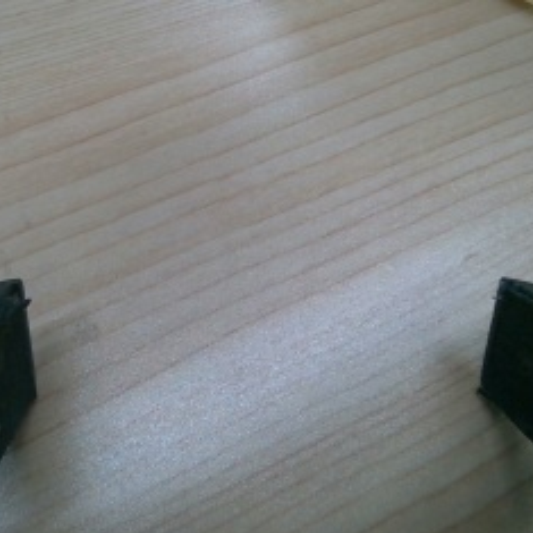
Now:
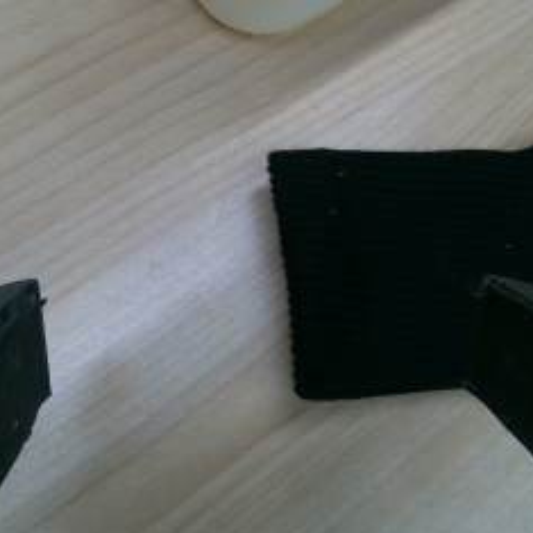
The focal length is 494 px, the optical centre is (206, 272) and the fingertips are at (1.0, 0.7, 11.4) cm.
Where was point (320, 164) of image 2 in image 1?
out of view
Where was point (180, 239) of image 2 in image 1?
[501, 228]
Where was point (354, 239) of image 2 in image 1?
out of view
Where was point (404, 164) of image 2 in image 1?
out of view
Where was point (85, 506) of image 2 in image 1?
out of view
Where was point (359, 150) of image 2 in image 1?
out of view
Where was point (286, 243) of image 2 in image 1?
out of view
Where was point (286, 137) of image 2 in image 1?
out of view
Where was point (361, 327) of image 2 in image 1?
out of view
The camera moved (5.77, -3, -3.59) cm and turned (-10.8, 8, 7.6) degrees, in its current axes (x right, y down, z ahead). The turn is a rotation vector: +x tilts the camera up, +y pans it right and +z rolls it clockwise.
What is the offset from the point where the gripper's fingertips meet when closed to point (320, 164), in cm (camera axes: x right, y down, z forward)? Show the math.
In image 1: out of view, so can't triangulate
Depth by eye ≈ 15.4 cm
Right of the camera = (x - centre x) * depth / focal length = (320 - 206) * 15.4 / 494 = 3.6 cm
Down from the camera = (y - centre y) * depth / focal length = (164 - 272) * 15.4 / 494 = -3.4 cm
From the fingertips = (right, down, depth) - fingertips = (3.6, -3.4, 15.4) - (1.0, 0.7, 11.4) = (2.6, -4.1, 4.0) cm
Between the fingers? no
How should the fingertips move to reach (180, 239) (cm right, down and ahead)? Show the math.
In image 1: (501, 228)
Lens distortion: small
With the camera's turn undone = (501, 228) rotated by (10.8, -8, -7.6) degrees = (410, 104)
Parallax in x = 410 - 180 = 230 px
Pixels from centre = 410 - 206 = 204 px
Depth = (focal length * move right - pixels from centre * move ahead) / parallax = (494 * 5.77 - 204 * (-3.59)) / 230 = (2850.38 - (-732.36)) / 230 = 3582.74 / 230 = 15.6 cm
Right of the camera = (x - centre x) * depth / focal length = (180 - 206) * 15.6 / 494 = -0.8 cm
Down from the camera = (y - centre y) * depth / focal length = (239 - 272) * 15.6 / 494 = -1.0 cm
From the fingertips = (right, down, depth) - fingertips = (-0.8, -1.0, 15.6) - (1.0, 0.7, 11.4) = (-1.8, -1.7, 4.2) cm
Between the fingers? no
